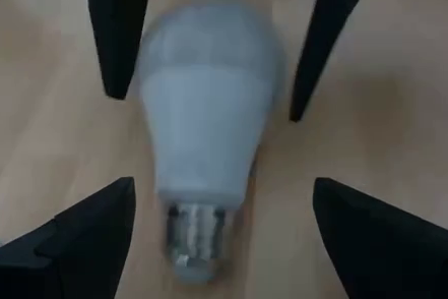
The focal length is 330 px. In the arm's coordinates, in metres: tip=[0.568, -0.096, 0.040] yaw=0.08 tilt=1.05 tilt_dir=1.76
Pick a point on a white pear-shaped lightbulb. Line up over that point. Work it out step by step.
White pear-shaped lightbulb: pixel (209, 65)
Going straight down, the gripper lands at: (224, 192)
Error right in the image ≈ 0.000 m
Error up in the image ≈ 0.036 m
Image right, in the arm's axes = (cos(yaw), sin(yaw)) = (cos(0.08), sin(0.08)) = (0.997, 0.080)
Image up, in the arm's axes = (-sin(yaw), cos(yaw)) = (-0.080, 0.997)
Move = error right * image right + error up * image up = 0.000 * (0.997, 0.080) + 0.036 * (-0.080, 0.997) = (-0.003, 0.036) m
Goal = tip + move = (0.568, -0.096) + (-0.003, 0.036) = (0.565, -0.060) m
Length of the move = sqrt((-0.003)^2 + 0.036^2) = 0.036 m
Lined up before moving (within 0.02 m)? 0.036 >= 0.02, so no
